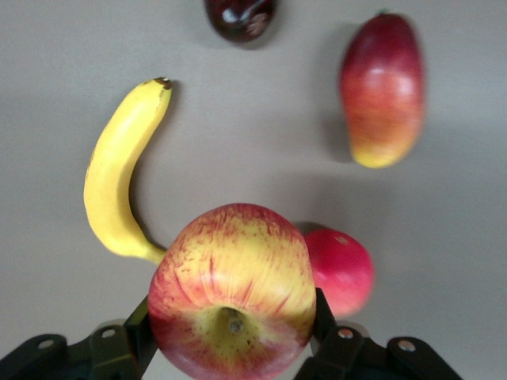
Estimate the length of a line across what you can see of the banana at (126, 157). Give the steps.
True span ≈ 16.4 cm
Edges: (122, 255), (129, 93)
Apparent span = √((129 - 122)² + (255 - 93)²) = 162 px
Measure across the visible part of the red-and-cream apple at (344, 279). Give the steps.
True span ≈ 7.9 cm
Edges: (334, 230), (352, 313)
Apparent span = √((352 - 334)² + (313 - 230)²) = 85 px
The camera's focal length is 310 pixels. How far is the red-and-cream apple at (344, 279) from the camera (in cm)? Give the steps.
Depth = focal length · true span / apparent span = 310 · 7.9 / 85 = 28.8 cm
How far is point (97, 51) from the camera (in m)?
0.293
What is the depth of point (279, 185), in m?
0.317
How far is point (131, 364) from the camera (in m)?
0.087
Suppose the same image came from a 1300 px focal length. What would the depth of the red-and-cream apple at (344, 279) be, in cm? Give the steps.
Depth = focal length · true span / apparent span = 1300 · 7.9 / 85 = 120.8 cm
